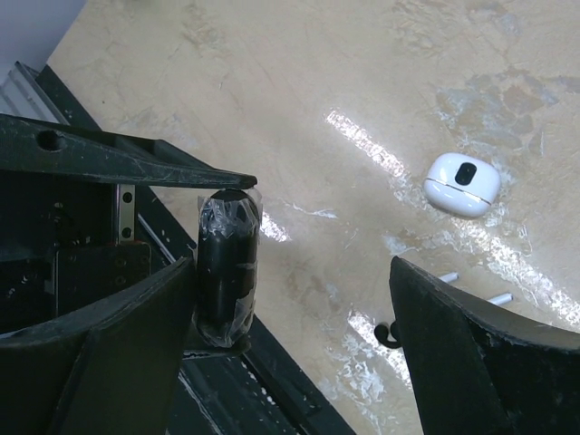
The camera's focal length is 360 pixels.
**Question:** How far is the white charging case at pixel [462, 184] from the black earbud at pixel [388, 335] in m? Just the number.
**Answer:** 0.137

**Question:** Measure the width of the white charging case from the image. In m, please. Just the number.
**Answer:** 0.053

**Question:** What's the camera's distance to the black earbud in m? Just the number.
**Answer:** 0.300

